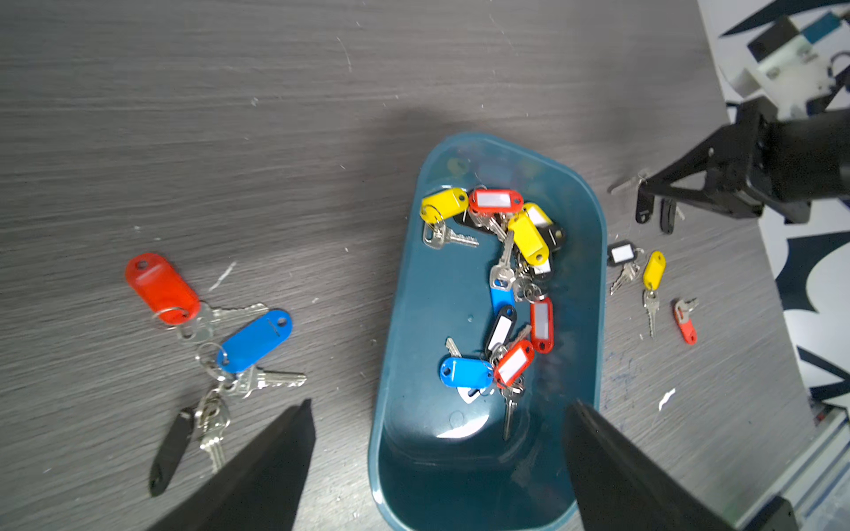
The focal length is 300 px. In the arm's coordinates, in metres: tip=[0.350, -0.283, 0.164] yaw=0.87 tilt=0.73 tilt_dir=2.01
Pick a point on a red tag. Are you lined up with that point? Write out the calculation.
Red tag: at (160, 286)
Spot straight below the gripper: (382, 376)
Gap right in the picture ~ -0.129 m
Gap up in the picture ~ 0.049 m
Picture right, in the arm's axes = (cos(yaw), sin(yaw)) = (cos(0.87), sin(0.87)) = (0.645, 0.764)
Picture up, in the arm's axes = (-sin(yaw), cos(yaw)) = (-0.764, 0.645)
Move = gap right * picture right + gap up * picture up = -0.129 * (0.645, 0.764) + 0.049 * (-0.764, 0.645) = (-0.121, -0.067) m
New position = tip + move = (0.350, -0.283) + (-0.121, -0.067) = (0.229, -0.350) m
Distance to move = sqrt((-0.121)**2 + (-0.067)**2) = 0.138 m
Lined up (within 0.02 m)? 0.138 >= 0.02, so no
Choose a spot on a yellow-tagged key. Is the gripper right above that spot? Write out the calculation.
Yellow-tagged key: at (529, 242)
Spot straight below the gripper: (382, 376)
Gap right in the picture ~ 0.140 m
Gap up in the picture ~ 0.092 m
Picture right, in the arm's axes = (cos(yaw), sin(yaw)) = (cos(0.87), sin(0.87)) = (0.645, 0.764)
Picture up, in the arm's axes = (-sin(yaw), cos(yaw)) = (-0.764, 0.645)
Move = gap right * picture right + gap up * picture up = 0.140 * (0.645, 0.764) + 0.092 * (-0.764, 0.645) = (0.020, 0.166) m
New position = tip + move = (0.350, -0.283) + (0.020, 0.166) = (0.370, -0.117) m
Distance to move = sqrt(0.020**2 + 0.166**2) = 0.167 m
Lined up (within 0.02 m)? 0.167 >= 0.02, so no
